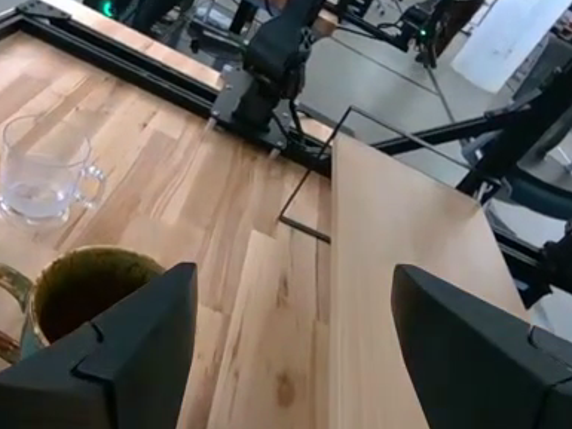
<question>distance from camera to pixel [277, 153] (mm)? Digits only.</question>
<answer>747</answer>
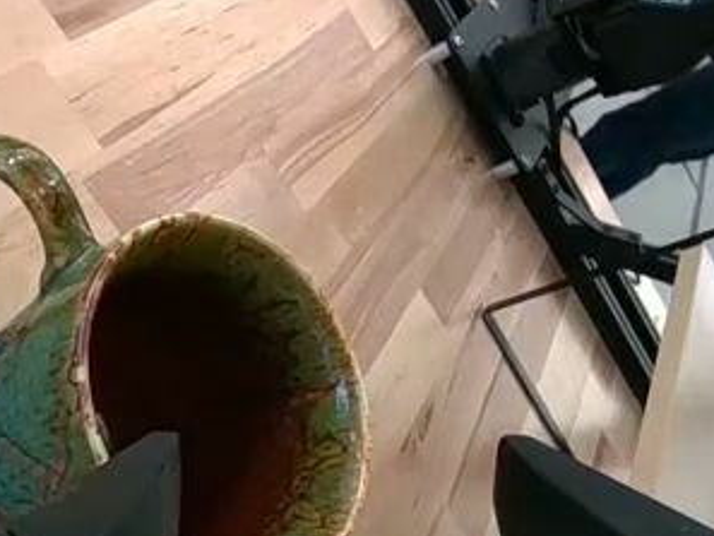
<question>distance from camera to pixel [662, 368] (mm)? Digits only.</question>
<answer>371</answer>
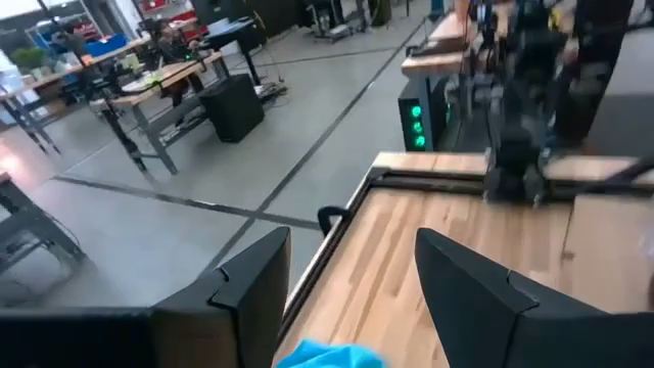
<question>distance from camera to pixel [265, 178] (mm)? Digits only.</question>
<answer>3094</answer>
